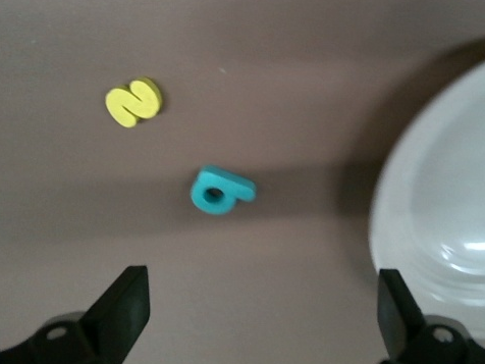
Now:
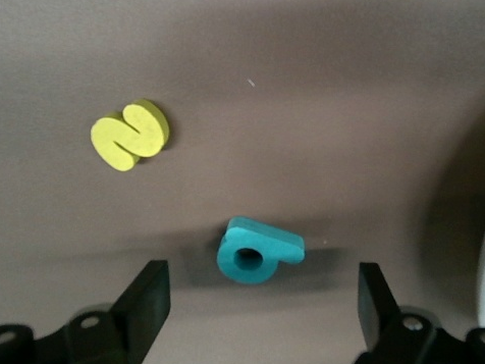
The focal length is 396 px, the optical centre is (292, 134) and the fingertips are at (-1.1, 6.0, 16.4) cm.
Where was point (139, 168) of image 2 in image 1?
[139, 126]
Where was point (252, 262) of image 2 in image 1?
[217, 197]
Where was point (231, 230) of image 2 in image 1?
[203, 174]
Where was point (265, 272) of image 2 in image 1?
[226, 206]
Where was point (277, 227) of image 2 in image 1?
[237, 174]
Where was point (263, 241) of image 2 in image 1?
[225, 183]
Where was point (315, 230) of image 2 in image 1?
[264, 178]
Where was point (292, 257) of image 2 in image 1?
[246, 196]
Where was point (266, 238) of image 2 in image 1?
[228, 181]
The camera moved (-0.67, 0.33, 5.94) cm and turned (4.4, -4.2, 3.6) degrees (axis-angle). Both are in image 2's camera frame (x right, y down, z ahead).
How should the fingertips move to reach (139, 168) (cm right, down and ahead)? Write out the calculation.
Match in image 1: (139, 126)
Lens distortion: small
Without the rotation = (139, 126) rotated by (-4.4, 4.2, -3.6) degrees = (172, 165)
Shift in x = 172 - 139 = 33 px
Pixels from centre = 172 - 292 = -120 px
Depth = (focal length · move right - pixels from centre · move ahead) / shift = (396 · (-0.67) - (-120) · 5.94) / 33 = (-265.32 - (-712.8)) / 33 = 447.48 / 33 = 13.6 cm
Right of the camera = (x - centre x) · depth / focal length = (139 - 292) · 13.6 / 396 = -5.3 cm
Down from the camera = (y - centre y) · depth / focal length = (168 - 134) · 13.6 / 396 = 1.2 cm
Offset = (right, down, depth) - fingertips = (-5.3, 1.2, 13.6) - (-1.1, 6.0, 16.4) = (-4.2, -4.8, -2.8) cm
Between the fingers? no
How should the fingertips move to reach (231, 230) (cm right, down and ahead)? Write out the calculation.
Match in image 1: (203, 174)
Lens distortion: small
Without the rotation = (203, 174) rotated by (-4.4, 4.2, -3.6) degrees = (236, 209)
Shift in y = 209 - 230 = -21 px
Pixels from centre = 209 - 134 = 75 px
Depth = (focal length · move down - pixels from centre · move ahead) / shift = (396 · 0.33 - 75 · 5.94) / (-21) = (130.68 - 445.5) / (-21) = -314.82 / (-21) = 15.0 cm
Right of the camera = (x - centre x) · depth / focal length = (231 - 292) · 15.0 / 396 = -2.3 cm
Down from the camera = (y - centre y) · depth / focal length = (230 - 134) · 15.0 / 396 = 3.6 cm
Offset = (right, down, depth) - fingertips = (-2.3, 3.6, 15.0) - (-1.1, 6.0, 16.4) = (-1.2, -2.4, -1.4) cm
Between the fingers? no
